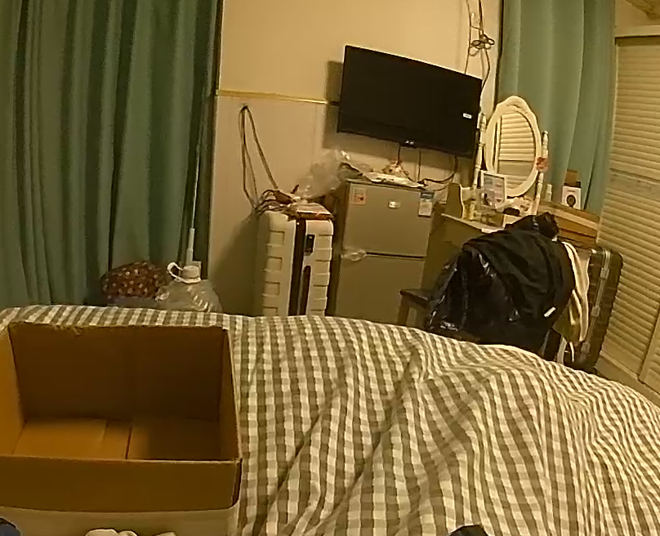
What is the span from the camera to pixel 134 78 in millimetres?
2212

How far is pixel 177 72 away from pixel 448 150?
138.7cm

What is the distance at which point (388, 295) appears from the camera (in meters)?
2.25

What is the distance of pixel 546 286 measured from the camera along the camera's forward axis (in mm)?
1458

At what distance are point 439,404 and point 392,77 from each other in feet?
7.13

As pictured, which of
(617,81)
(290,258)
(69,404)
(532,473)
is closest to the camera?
(532,473)

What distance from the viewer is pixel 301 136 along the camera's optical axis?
2.41 metres

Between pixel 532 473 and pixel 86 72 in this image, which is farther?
pixel 86 72

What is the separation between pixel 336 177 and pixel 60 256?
1399 mm

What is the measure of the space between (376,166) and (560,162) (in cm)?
112.9

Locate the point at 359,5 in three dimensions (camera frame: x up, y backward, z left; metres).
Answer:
(1.350, -2.330, -0.206)

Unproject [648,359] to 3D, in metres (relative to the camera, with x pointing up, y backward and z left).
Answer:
(-0.379, -2.339, -1.775)

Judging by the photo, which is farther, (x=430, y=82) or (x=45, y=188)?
(x=430, y=82)

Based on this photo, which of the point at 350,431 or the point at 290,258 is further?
the point at 290,258

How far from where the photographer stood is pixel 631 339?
2.49 meters

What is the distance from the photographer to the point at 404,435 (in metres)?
0.44

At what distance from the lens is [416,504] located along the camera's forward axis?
327 mm

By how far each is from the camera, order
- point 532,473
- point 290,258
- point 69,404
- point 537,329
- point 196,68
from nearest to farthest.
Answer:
point 532,473 < point 69,404 < point 537,329 < point 290,258 < point 196,68

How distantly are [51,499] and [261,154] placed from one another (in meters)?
2.24

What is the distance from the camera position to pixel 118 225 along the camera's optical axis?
237.2 cm

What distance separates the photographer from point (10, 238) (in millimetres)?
2027

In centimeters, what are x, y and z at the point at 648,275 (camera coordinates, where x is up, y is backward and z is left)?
(6.5, -242.7, -179.3)

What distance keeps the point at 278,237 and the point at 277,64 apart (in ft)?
3.02
